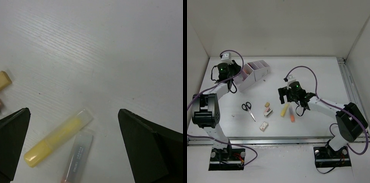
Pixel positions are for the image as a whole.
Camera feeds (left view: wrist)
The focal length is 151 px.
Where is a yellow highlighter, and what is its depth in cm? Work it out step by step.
Position in the image: (57, 138)
Endpoints: (27, 162), (88, 112)
Size in the image = √((88 - 27)² + (162 - 112)²) = 79 px
True size ≈ 11.5 cm
Depth = focal length × true size / size in the image = 151 × 11.5 / 79 = 22.0 cm
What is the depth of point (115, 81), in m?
0.22
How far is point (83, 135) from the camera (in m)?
0.22
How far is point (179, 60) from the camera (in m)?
0.21
